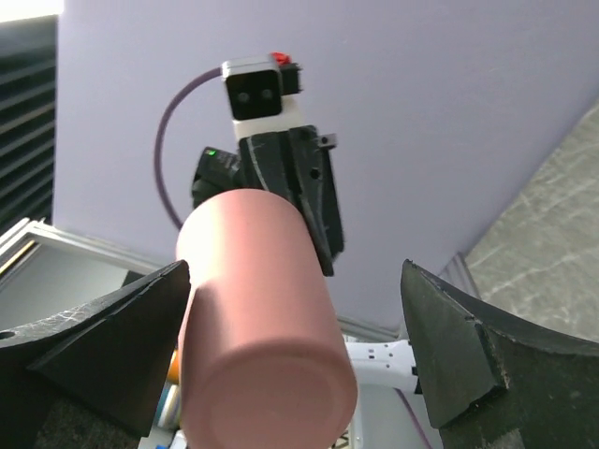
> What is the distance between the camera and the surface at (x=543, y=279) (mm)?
570
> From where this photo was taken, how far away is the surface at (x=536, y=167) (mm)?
663
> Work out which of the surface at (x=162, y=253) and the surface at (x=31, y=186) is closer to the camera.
surface at (x=162, y=253)
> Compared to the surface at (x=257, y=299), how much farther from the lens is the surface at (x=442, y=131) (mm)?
520
